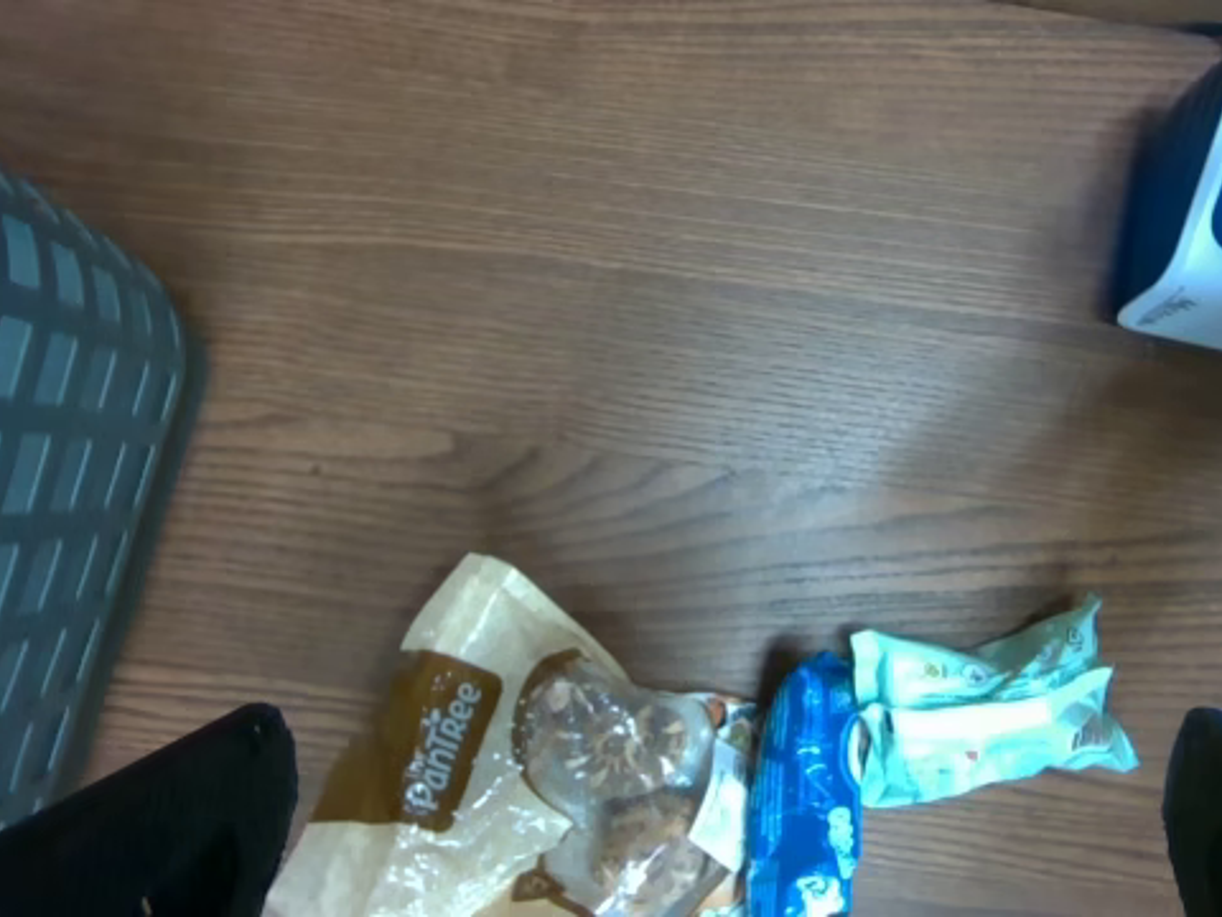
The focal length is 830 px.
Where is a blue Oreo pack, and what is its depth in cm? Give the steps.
Location: (803, 793)
Edges: (755, 784), (859, 787)
Span in pixels = √((859 - 755)² + (787 - 784)²) = 104 px
Real span ≈ 4.4 cm
Depth = focal length × real span / span in pixels = 830 × 4.4 / 104 = 35.1 cm
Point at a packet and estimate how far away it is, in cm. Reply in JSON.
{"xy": [538, 793], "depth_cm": 34.8}
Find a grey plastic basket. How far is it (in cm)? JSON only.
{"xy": [49, 355], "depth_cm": 27.0}
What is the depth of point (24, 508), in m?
0.279
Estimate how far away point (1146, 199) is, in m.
0.405
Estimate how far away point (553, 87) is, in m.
0.405
